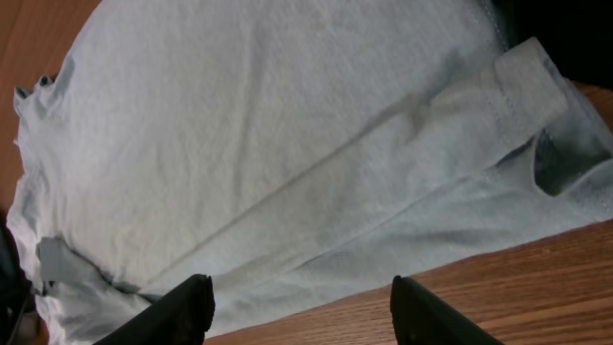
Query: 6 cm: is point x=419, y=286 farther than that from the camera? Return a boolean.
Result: true
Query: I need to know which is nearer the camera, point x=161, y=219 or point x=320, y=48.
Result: point x=320, y=48
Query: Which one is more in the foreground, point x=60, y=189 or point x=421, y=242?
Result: point x=421, y=242
